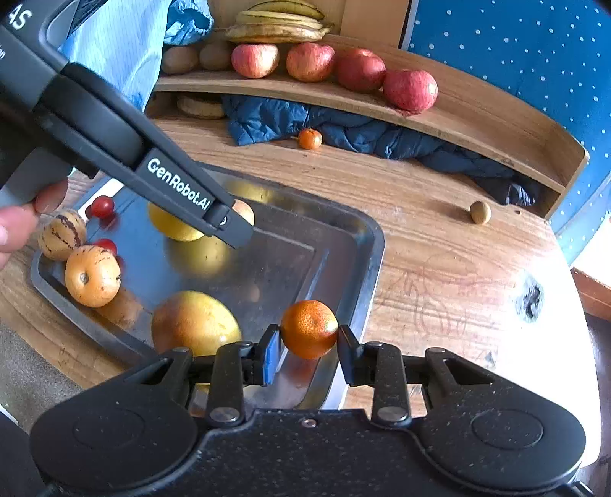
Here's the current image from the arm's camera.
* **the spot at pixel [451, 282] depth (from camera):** 24.0 centimeters.
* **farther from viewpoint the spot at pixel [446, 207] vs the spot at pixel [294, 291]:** The spot at pixel [446, 207].
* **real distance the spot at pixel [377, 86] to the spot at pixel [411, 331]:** 30.5 centimeters.
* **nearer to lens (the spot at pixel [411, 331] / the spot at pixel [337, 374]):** The spot at pixel [337, 374].
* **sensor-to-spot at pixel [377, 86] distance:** 31.5 centimeters.
